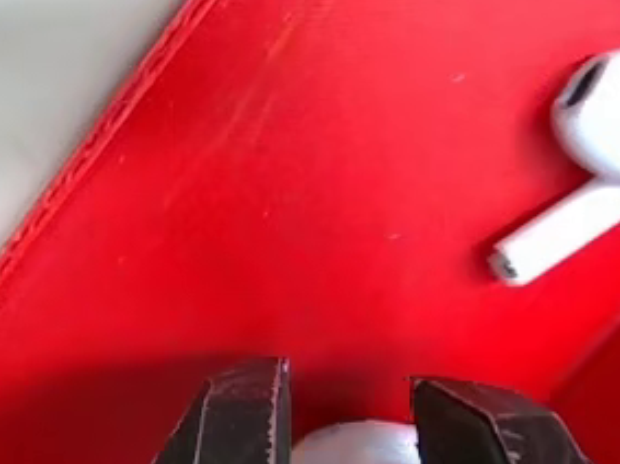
**Question:** Quick check: how far is pixel (358,12) from pixel (529,333) (inches)? Write numbers in words.
**Answer:** two inches

**Question:** What's the camera depth reading for pixel (33,338) (inches)? Write numbers in words.
**Answer:** four inches

**Question:** Pixel (33,338) from pixel (64,143), distance (inches)? Write numbers in words.
**Answer:** one inch

**Question:** Give me the range from the camera to pixel (351,395). Use inches. Write numbers in words.
**Answer:** four inches

**Question:** Find the depth of pixel (358,12). Use inches. Write numbers in words.
**Answer:** four inches

